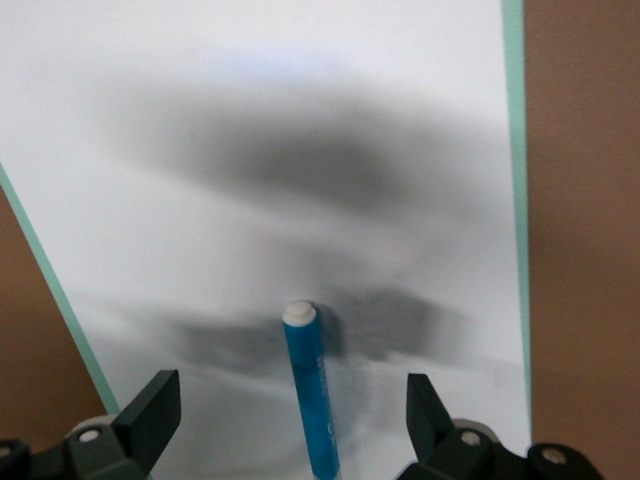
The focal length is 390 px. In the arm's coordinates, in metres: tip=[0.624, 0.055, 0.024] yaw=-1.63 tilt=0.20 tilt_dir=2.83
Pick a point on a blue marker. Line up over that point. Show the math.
Blue marker: pixel (301, 319)
Going straight down, the gripper lands at: (299, 364)
Offset right in the image ~ 0.001 m
Offset up in the image ~ 0.021 m
Image right, in the arm's axes = (cos(yaw), sin(yaw)) = (cos(-1.63), sin(-1.63)) = (-0.059, -0.998)
Image up, in the arm's axes = (-sin(yaw), cos(yaw)) = (0.998, -0.059)
Move = offset right * image right + offset up * image up = 0.001 * (-0.059, -0.998) + 0.021 * (0.998, -0.059) = (0.021, -0.002) m
Target = tip + move = (0.624, 0.055) + (0.021, -0.002) = (0.645, 0.053) m
Length of the move = sqrt(0.021**2 + (-0.002)**2) = 0.021 m
Already lined up (within 0.02 m)? 0.021 >= 0.02, so no
